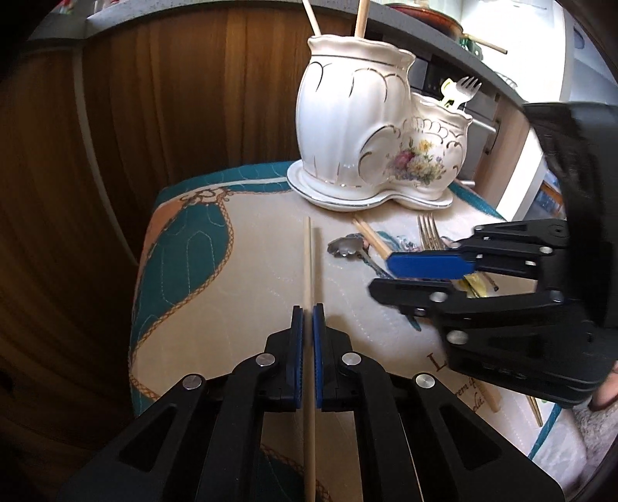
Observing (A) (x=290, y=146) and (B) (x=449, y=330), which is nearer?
(B) (x=449, y=330)

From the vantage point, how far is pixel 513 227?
116 millimetres

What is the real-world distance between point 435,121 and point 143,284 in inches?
10.20

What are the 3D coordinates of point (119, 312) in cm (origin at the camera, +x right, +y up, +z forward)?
(-34.0, -10.4, 31.8)

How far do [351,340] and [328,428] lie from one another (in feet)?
0.17

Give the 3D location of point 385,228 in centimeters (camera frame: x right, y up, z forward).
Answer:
(6.8, 2.4, 20.5)

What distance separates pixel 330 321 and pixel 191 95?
14.92 inches

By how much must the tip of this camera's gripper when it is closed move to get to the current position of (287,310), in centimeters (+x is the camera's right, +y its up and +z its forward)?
(-1.2, 0.2, 0.8)

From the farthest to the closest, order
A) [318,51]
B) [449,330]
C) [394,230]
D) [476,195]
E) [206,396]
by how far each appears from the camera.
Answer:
[476,195], [394,230], [318,51], [449,330], [206,396]

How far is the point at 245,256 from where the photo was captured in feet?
0.54

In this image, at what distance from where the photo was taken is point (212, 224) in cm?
17.9

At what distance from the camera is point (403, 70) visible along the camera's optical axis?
0.404ft

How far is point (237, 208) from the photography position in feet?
0.65

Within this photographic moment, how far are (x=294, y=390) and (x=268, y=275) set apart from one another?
0.311ft

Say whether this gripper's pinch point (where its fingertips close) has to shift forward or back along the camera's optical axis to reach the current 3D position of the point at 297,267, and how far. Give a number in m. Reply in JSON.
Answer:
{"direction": "forward", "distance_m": 0.033}

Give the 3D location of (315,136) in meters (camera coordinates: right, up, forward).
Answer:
(0.005, 0.089, 0.161)

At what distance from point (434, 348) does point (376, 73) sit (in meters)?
0.18

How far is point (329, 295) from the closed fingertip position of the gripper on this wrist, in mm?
25

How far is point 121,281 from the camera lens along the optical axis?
35.3 cm

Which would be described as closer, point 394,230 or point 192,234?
point 192,234

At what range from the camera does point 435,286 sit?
4.29 inches

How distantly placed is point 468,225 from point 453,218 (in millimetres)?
22

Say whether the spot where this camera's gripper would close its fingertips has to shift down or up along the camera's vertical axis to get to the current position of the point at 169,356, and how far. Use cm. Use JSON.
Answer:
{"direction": "down", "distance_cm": 2.0}

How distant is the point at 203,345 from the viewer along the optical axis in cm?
11.4

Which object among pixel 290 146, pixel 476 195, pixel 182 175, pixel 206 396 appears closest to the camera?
pixel 206 396

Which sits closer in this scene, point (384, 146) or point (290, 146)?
point (384, 146)

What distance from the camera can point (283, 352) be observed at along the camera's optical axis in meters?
0.09
